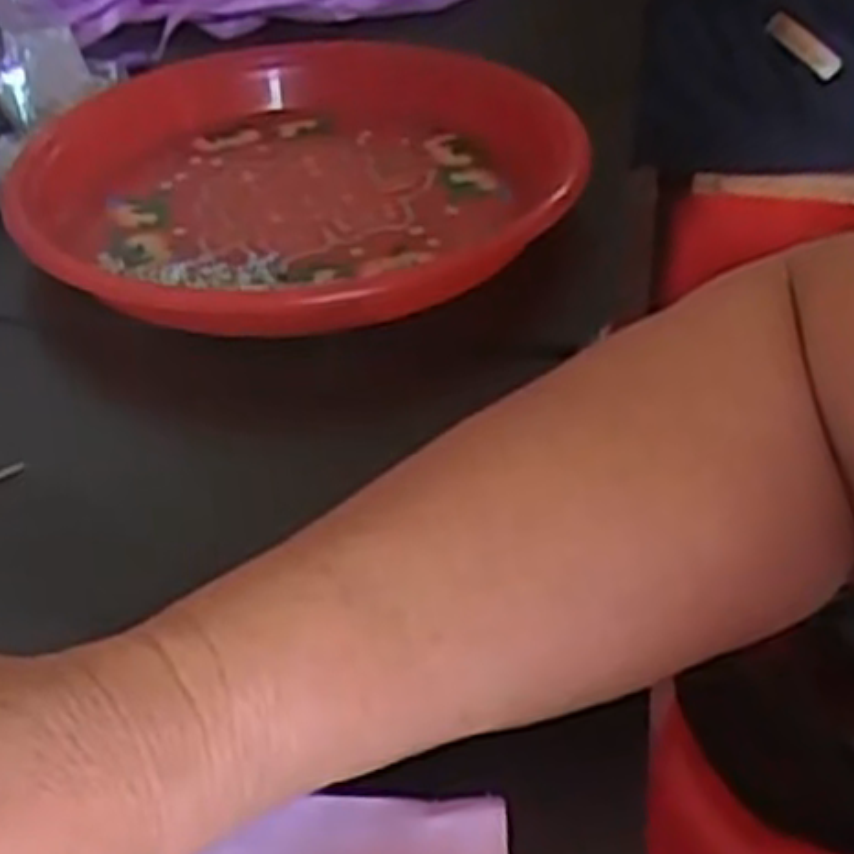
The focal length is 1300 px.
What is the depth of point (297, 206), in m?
0.534
